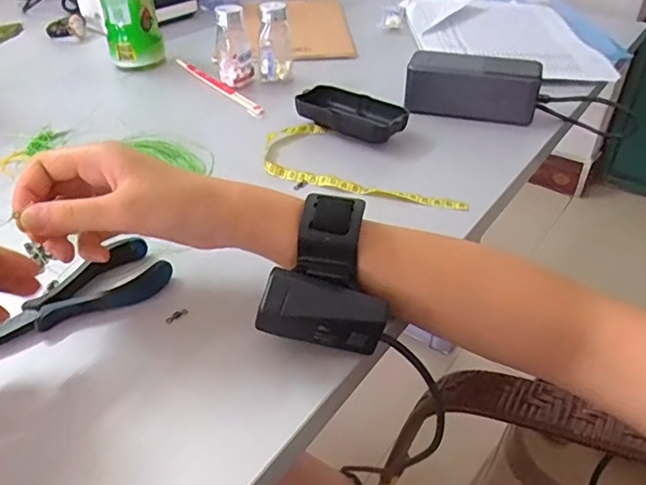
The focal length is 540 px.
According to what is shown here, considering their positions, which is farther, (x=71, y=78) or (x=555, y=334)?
(x=71, y=78)

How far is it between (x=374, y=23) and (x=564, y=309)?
56.0 cm

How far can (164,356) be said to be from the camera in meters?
0.327

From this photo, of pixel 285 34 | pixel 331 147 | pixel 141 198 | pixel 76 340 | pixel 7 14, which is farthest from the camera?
pixel 7 14

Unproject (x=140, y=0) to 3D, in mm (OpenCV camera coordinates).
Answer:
(-205, -272, 612)

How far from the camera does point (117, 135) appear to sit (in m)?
0.536

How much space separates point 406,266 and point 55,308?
8.55 inches

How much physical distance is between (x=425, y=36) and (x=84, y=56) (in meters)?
0.431

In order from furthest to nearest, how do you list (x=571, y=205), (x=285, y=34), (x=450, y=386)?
(x=571, y=205)
(x=285, y=34)
(x=450, y=386)

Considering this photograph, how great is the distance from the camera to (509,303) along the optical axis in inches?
12.35

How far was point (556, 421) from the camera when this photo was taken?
1.321 ft

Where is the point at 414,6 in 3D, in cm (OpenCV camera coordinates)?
(12.9, -33.2, 76.6)

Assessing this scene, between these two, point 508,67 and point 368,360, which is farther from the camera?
point 508,67

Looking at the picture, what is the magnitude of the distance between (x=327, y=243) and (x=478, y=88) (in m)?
0.285

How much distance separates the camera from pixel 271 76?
60.5cm

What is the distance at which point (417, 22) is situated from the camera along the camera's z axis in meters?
0.744

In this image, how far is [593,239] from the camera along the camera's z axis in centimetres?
129.6

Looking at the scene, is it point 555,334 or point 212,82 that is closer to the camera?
point 555,334

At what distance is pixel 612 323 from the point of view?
303 mm

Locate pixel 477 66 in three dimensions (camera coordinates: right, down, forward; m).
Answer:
(0.146, -0.166, 0.514)

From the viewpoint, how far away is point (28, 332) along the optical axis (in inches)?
12.93

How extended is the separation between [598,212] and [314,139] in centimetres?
96.3

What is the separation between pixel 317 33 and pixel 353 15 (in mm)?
91
